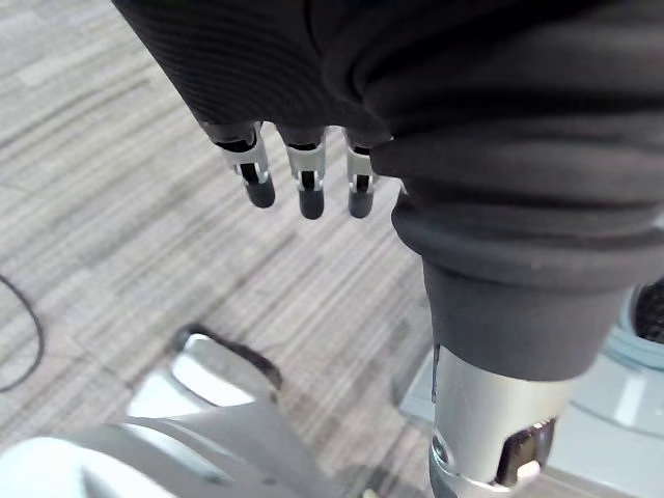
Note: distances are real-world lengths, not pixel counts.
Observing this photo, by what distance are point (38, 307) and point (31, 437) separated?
190 millimetres

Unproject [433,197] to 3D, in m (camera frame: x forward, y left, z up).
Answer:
(0.058, -0.017, 0.012)

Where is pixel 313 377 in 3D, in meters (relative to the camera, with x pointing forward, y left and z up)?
(0.575, 0.051, -0.214)

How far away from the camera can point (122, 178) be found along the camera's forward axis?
56.7cm

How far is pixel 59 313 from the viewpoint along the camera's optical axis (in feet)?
1.61

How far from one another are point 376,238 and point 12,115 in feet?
2.30

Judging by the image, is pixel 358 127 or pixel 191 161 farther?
pixel 191 161

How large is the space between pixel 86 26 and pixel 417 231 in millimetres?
882

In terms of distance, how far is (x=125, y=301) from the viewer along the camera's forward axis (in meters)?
0.52

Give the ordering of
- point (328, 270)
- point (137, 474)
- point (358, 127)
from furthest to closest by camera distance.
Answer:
point (328, 270), point (137, 474), point (358, 127)

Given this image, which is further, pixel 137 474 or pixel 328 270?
pixel 328 270

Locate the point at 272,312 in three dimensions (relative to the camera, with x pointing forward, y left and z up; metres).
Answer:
(0.583, 0.129, -0.097)

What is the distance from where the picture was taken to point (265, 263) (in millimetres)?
602

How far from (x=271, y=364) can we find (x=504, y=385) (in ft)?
1.78

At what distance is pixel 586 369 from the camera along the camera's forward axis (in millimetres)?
65

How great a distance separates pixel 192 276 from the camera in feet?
1.84

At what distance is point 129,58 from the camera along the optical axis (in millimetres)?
619

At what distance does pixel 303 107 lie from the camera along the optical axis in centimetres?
8.3

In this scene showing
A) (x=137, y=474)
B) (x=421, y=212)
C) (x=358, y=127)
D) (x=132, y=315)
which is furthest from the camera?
(x=132, y=315)

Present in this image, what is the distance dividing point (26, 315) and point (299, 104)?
0.64 m

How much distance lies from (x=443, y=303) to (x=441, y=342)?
0.01 m

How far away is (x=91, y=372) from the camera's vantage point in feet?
1.60

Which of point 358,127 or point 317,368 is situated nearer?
point 358,127
